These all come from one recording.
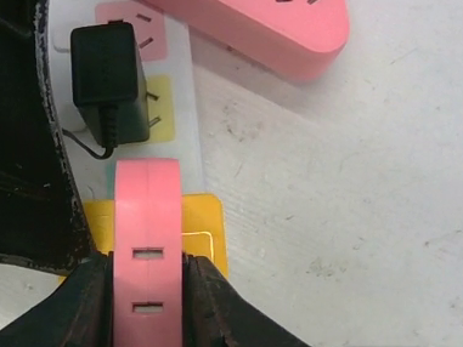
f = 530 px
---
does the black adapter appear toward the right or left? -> left
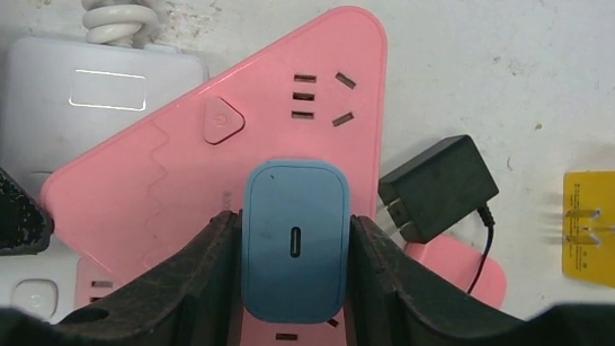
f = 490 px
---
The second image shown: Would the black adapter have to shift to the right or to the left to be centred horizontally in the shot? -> left
